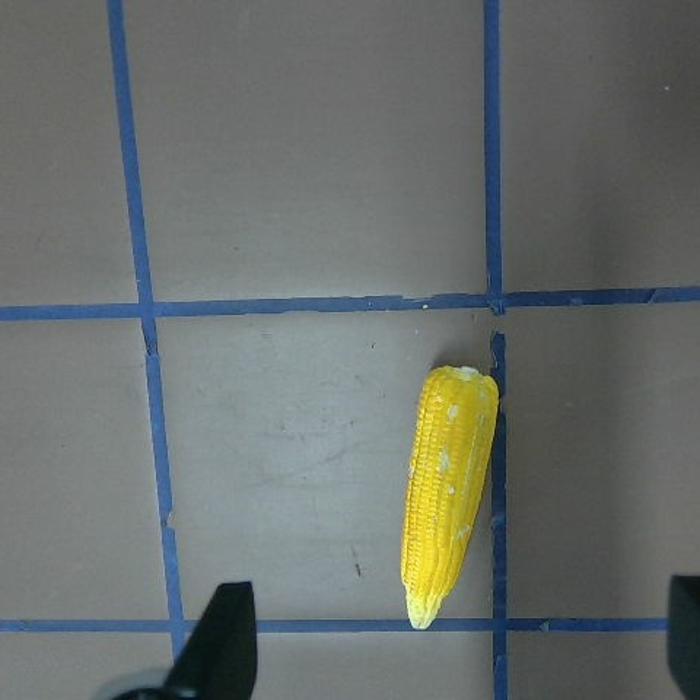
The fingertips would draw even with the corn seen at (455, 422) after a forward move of 0.266m.
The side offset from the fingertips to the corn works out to 0.020m right.
